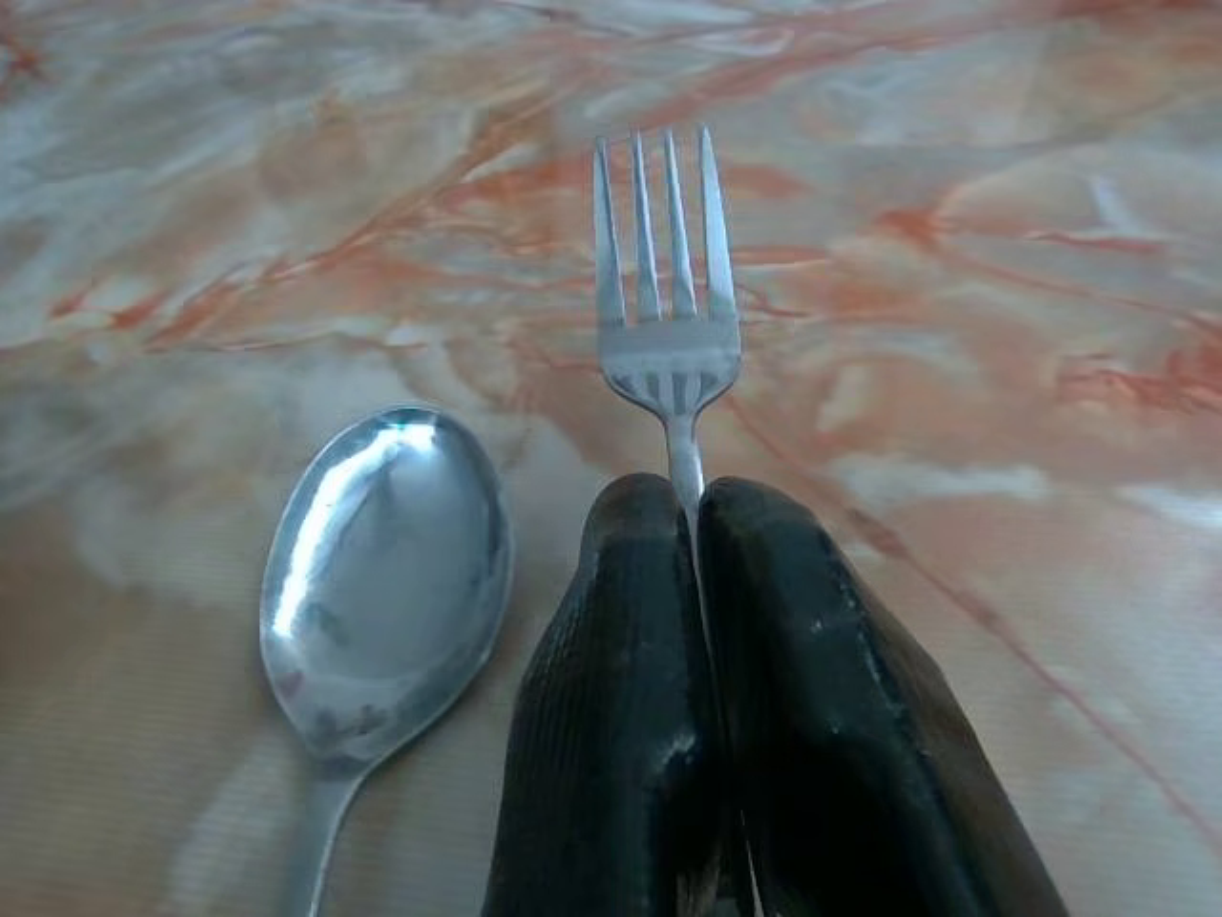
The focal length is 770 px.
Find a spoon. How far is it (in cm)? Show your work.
Pixel: (388, 570)
Opposite edges: (296, 856), (442, 416)
Size in pixels = √((442 - 296)² + (856 - 416)²) = 464 px
Real size ≈ 7.8 cm
Depth = focal length × real size / size in pixels = 770 × 7.8 / 464 = 12.9 cm
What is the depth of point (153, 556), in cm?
14.6
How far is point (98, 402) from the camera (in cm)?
18.3
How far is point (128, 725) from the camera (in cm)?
12.1
